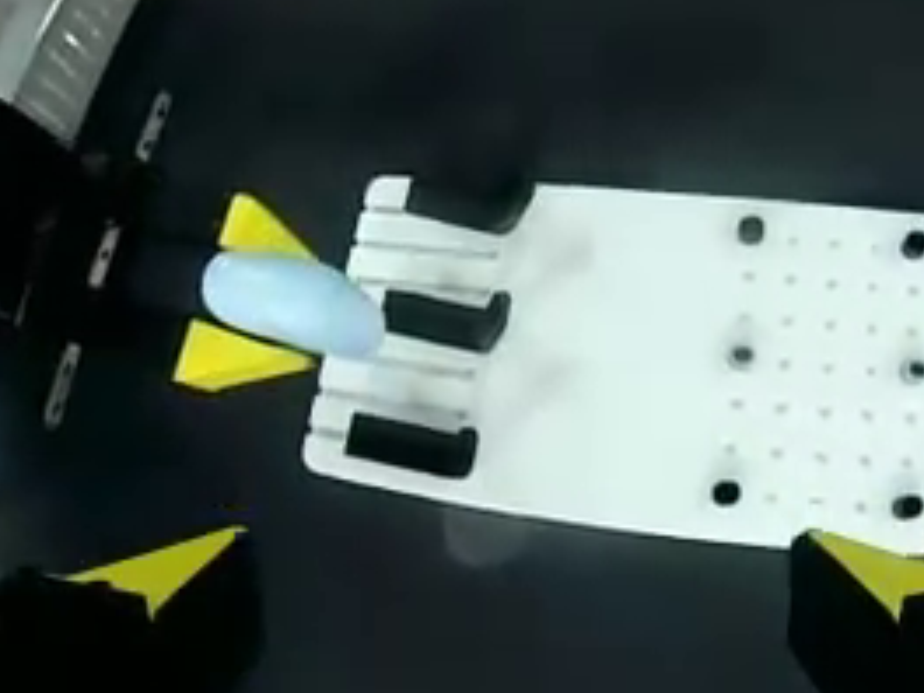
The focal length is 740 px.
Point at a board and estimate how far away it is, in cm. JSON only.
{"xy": [827, 442], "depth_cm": 29.9}
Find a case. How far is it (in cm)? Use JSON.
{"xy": [299, 309], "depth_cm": 19.5}
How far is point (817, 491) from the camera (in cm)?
29.2
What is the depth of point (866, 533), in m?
0.281
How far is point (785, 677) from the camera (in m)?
0.273
